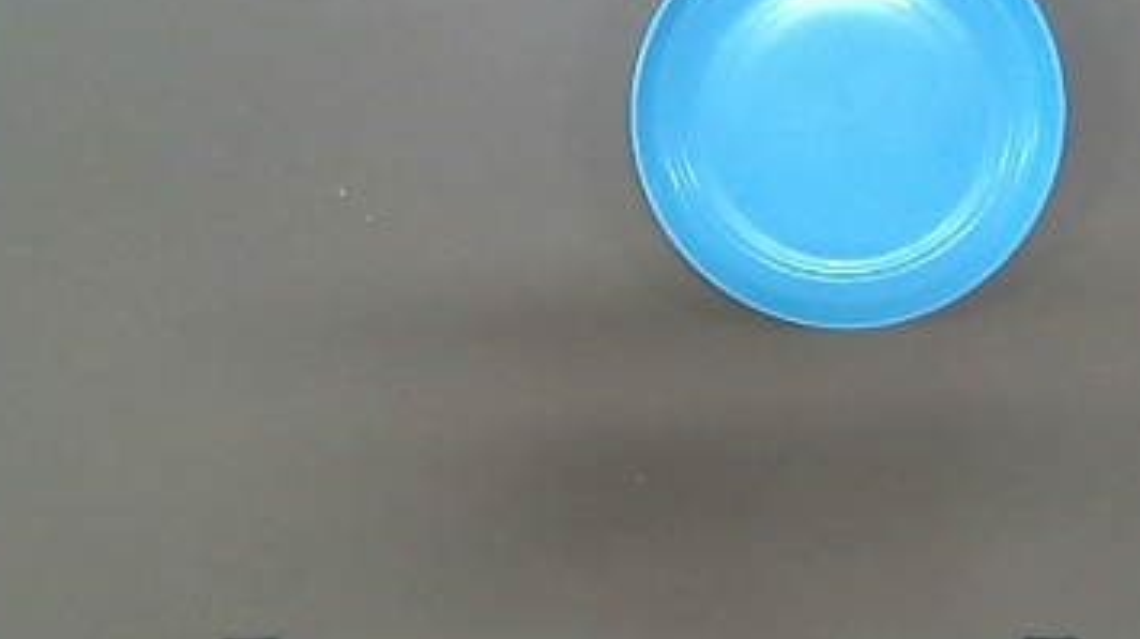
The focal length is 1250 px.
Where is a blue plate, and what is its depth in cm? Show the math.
Location: (849, 94)
Opposite edges: (634, 112), (1067, 112)
Size in the image = 1067 - 634 = 433 px
Actual size ≈ 19.7 cm
Depth = focal length · actual size / size in the image = 1250 · 19.7 / 433 = 56.9 cm
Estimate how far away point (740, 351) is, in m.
0.61
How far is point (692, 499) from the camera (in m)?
0.62
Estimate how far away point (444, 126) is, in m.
0.59
